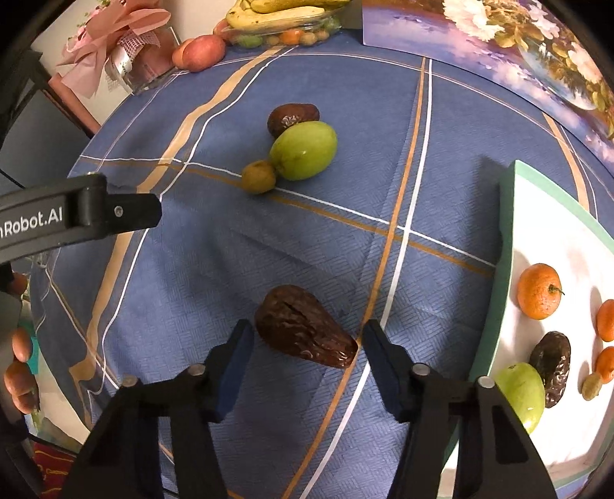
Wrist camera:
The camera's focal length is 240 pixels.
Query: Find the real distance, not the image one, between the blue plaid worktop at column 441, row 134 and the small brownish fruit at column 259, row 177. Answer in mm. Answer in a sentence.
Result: The distance separating the blue plaid worktop at column 441, row 134 and the small brownish fruit at column 259, row 177 is roughly 151 mm.
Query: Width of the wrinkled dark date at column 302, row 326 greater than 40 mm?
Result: no
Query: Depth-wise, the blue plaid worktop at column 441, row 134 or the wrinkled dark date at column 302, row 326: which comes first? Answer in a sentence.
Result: Between the blue plaid worktop at column 441, row 134 and the wrinkled dark date at column 302, row 326, the one closer to the camera is the wrinkled dark date.
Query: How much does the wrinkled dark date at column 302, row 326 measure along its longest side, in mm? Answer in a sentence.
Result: The true length of the wrinkled dark date at column 302, row 326, not its pixel size, is 53 mm.
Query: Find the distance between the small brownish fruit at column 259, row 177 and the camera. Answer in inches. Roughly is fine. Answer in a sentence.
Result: The distance from the camera to the small brownish fruit at column 259, row 177 is 6 in.
